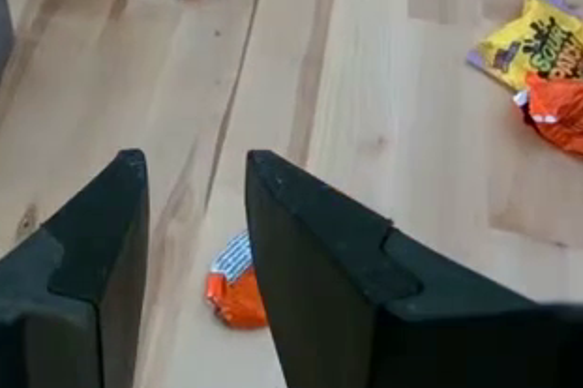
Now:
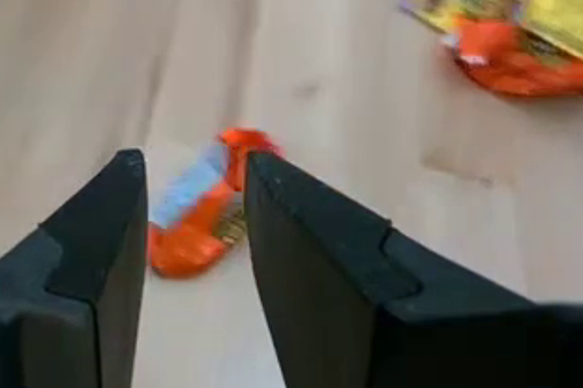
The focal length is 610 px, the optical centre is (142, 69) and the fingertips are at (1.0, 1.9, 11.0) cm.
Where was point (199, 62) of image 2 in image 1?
[265, 116]
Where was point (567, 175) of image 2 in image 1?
out of view
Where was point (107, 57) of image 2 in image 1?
[176, 108]
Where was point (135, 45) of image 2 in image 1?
[202, 97]
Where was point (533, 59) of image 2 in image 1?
out of view
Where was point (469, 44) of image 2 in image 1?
[539, 101]
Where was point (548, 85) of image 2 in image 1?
out of view
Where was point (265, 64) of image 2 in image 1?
[330, 119]
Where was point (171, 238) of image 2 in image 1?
[236, 289]
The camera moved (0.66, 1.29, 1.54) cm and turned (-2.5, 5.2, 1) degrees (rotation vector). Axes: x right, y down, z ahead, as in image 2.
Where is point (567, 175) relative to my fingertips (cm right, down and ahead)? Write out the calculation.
Same point in image 1: out of view, so can't triangulate
Estimated depth ≈ 28.4 cm
Right of the camera ≈ 20.1 cm
Down from the camera ≈ 5.0 cm
From the fingertips = (right, down, depth) - fingertips = (20.1, 5.0, 28.4) - (1.0, 1.9, 11.0) = (19.1, 3.1, 17.4) cm
Would the fingertips close on that exact spot? no
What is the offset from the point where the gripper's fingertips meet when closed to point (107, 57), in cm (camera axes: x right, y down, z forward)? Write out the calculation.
Same point in image 1: (176, 108)
Lens distortion: small
With the camera's turn undone = (176, 108) rotated by (2.5, -5.2, -1) degrees = (121, 81)
Shift in y = 81 - 57 = 24 px
Pixels from centre = 81 - 69 = 12 px
Depth = (focal length × move down - pixels from centre × move ahead) / shift = (610 × 1.29 - 12 × 1.54) / 24 = (786.9 - 18.48) / 24 = 768.42 / 24 = 32.0 cm
Right of the camera = (x - centre x) × depth / focal length = (107 - 142) × 32.0 / 610 = -1.8 cm
Down from the camera = (y - centre y) × depth / focal length = (57 - 69) × 32.0 / 610 = -0.6 cm
From the fingertips = (right, down, depth) - fingertips = (-1.8, -0.6, 32.0) - (1.0, 1.9, 11.0) = (-2.8, -2.5, 21.0) cm
Would the fingertips close on that exact spot? no
